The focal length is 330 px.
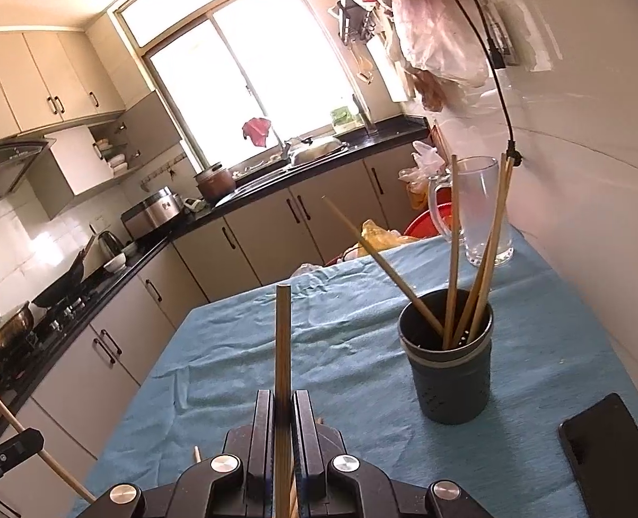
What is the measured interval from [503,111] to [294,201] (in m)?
1.10

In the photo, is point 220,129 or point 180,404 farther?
point 220,129

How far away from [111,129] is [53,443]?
6.814ft

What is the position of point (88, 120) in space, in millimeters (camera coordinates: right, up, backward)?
(-1347, 932, -1504)

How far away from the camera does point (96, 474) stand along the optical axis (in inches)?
12.46

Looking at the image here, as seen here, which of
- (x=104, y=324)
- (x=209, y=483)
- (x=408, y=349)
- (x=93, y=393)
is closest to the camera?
(x=209, y=483)

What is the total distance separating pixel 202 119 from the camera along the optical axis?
1.98m

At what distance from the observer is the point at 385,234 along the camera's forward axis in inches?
36.56

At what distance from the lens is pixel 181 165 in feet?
6.64

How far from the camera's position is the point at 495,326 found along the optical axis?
343 millimetres

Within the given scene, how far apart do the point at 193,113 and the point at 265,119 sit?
0.60 metres

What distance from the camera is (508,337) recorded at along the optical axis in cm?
32.1

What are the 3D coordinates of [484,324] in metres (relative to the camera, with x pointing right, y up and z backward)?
(0.137, -0.047, -0.238)

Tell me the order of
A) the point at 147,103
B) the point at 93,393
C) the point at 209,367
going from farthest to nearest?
the point at 147,103, the point at 93,393, the point at 209,367

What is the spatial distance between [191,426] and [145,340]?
3.522ft

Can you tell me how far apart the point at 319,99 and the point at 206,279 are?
1293 millimetres

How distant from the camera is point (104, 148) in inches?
68.61

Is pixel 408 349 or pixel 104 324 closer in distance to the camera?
pixel 408 349

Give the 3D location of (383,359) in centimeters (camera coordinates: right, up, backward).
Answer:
(7.8, -11.6, -36.9)

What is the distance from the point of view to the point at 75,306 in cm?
114.3

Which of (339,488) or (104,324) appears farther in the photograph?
(104,324)

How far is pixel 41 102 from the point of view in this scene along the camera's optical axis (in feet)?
3.65

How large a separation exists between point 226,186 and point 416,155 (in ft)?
3.90
